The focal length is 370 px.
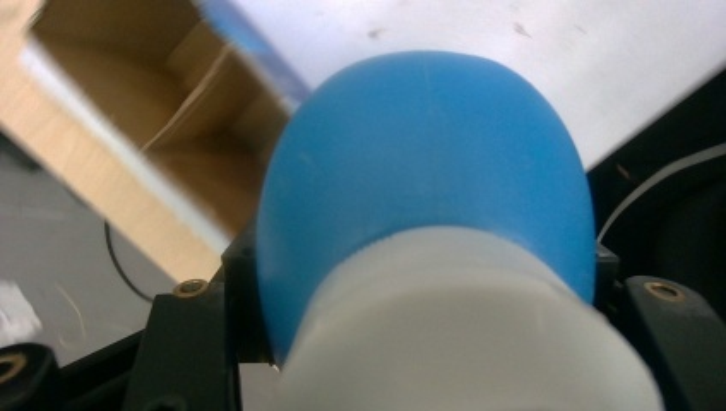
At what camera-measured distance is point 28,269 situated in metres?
1.259

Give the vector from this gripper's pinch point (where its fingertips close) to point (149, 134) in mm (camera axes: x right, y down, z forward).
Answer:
(-168, -60, 161)

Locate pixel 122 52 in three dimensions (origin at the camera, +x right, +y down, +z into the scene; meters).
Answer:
(-0.213, -0.136, 0.325)

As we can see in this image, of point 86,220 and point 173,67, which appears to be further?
point 86,220

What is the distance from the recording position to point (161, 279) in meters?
1.233

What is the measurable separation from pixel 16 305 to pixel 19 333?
0.361 feet

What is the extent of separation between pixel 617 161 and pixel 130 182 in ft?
2.005

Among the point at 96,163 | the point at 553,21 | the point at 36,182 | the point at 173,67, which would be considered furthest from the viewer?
the point at 36,182

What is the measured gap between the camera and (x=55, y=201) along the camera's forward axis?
1.192 meters

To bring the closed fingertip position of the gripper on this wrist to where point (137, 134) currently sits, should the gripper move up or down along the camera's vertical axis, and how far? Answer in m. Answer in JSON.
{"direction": "up", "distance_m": 0.058}

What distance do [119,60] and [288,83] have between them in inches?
5.91

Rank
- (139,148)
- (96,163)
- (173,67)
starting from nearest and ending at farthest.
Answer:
1. (139,148)
2. (173,67)
3. (96,163)

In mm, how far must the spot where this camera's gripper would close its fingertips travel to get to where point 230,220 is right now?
201

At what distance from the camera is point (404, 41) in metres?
0.374

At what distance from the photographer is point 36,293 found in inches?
50.31

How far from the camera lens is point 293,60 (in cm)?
38.4

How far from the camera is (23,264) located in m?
1.256

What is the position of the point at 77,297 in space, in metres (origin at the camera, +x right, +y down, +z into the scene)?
(-0.986, 0.315, 1.272)

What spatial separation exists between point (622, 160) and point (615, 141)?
0.351 ft

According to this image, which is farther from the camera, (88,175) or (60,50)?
(88,175)

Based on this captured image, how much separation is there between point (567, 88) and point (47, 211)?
4.913 ft

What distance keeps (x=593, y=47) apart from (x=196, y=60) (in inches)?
15.91

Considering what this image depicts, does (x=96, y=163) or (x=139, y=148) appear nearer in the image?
(x=139, y=148)

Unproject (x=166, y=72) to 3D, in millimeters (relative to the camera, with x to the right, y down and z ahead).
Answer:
(-200, -136, 376)

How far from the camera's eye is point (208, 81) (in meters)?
0.235

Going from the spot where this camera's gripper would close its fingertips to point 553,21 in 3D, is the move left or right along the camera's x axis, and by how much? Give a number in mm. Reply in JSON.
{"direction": "right", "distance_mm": 177}

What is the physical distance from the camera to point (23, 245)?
48.80 inches
